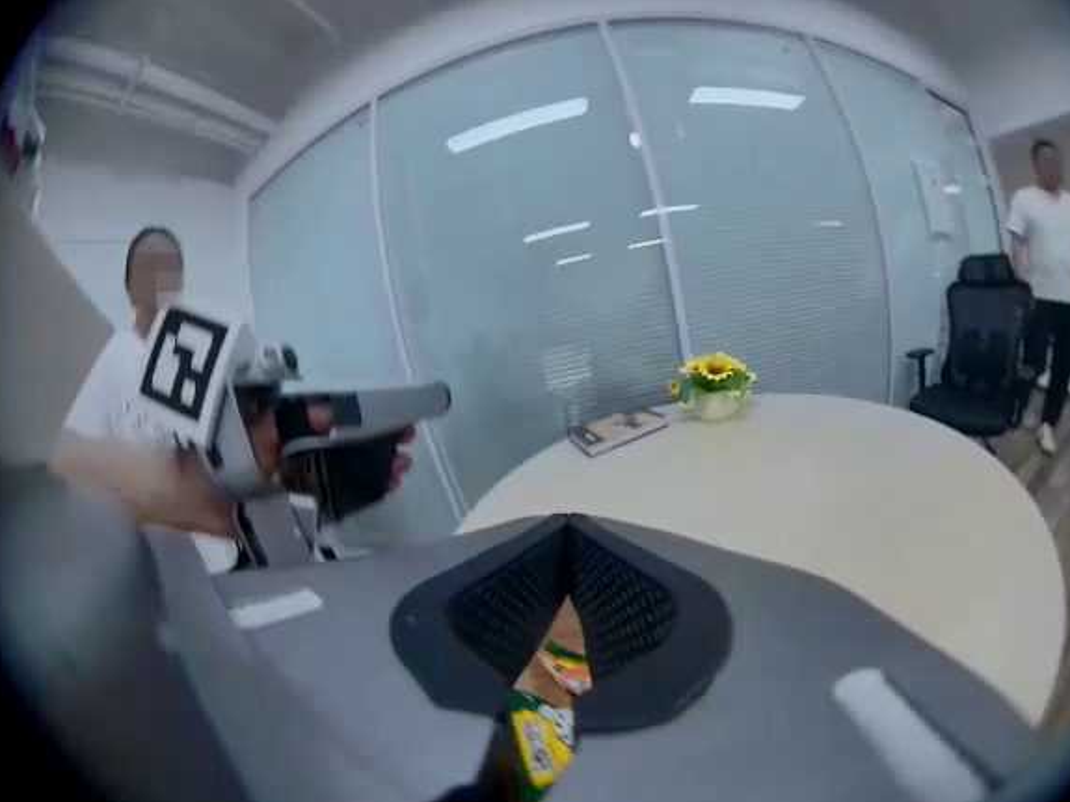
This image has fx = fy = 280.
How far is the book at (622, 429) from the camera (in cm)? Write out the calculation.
Actual size ≈ 25.2 cm
Edge pixels: (574, 444), (663, 417)
Size in the image = √((663 - 574)² + (444 - 417)²) = 93 px
Distance = focal length × actual size / size in the image = 280 × 25.2 / 93 = 75.9 cm
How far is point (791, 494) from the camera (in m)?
0.358
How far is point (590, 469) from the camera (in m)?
0.617
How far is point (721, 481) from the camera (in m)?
0.453
